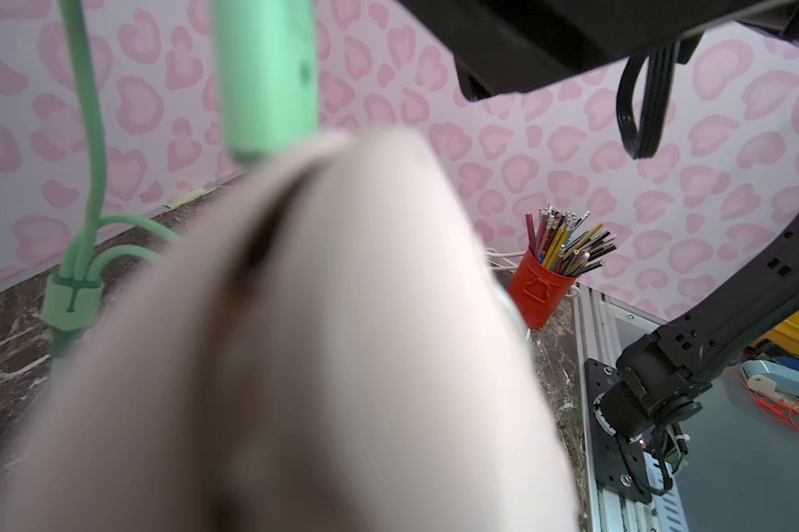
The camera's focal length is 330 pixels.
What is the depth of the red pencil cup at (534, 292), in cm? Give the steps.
True span ≈ 8.5 cm
Edges: (511, 280), (557, 305)
Span in the image = √((557 − 511)² + (305 − 280)²) = 52 px
Depth = focal length × true span / span in the image = 330 × 8.5 / 52 = 53.9 cm
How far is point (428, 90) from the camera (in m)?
0.61
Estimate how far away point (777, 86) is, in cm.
47.6
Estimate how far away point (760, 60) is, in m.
0.47
